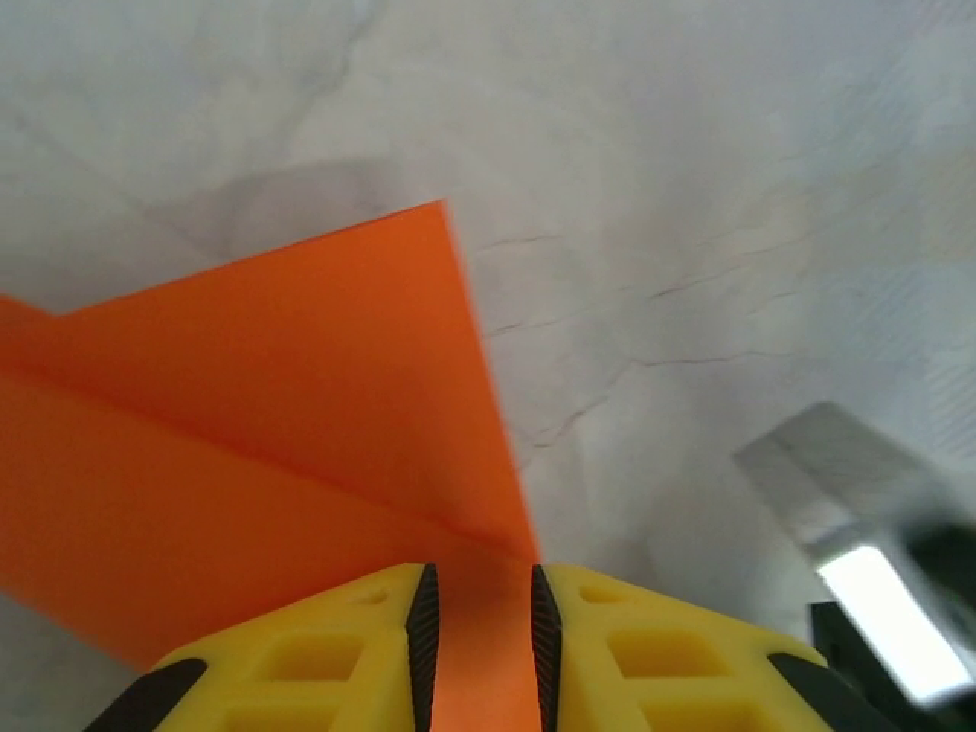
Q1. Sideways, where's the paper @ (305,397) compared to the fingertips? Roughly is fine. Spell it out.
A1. three centimetres to the left

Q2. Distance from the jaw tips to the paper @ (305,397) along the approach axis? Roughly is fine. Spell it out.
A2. one centimetre

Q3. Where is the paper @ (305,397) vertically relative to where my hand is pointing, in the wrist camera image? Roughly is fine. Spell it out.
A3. three centimetres up

